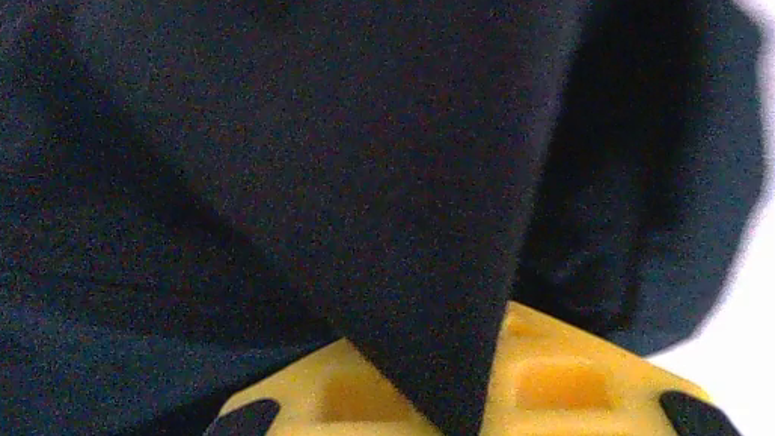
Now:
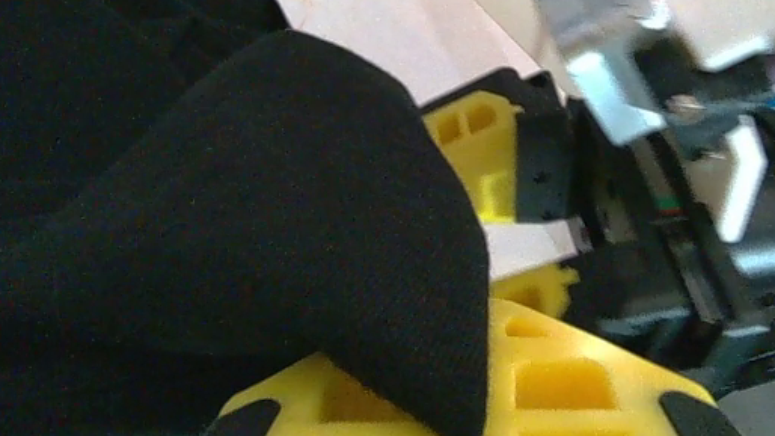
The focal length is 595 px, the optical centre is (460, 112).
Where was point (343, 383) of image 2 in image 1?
on the gripper
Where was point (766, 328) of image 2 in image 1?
moved
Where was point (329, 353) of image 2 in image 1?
on the gripper
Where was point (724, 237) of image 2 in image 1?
out of view
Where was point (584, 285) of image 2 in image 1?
moved
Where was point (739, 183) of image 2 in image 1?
out of view
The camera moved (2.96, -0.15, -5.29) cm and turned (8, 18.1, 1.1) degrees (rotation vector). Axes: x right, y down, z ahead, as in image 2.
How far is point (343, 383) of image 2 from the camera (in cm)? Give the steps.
Match in image 1: it moves with the camera, so can't triangulate
Estimated depth ~ 7.0 cm
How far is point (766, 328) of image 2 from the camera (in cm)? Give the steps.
Match in image 1: it moved, so can't triangulate
Estimated depth ~ 13.6 cm
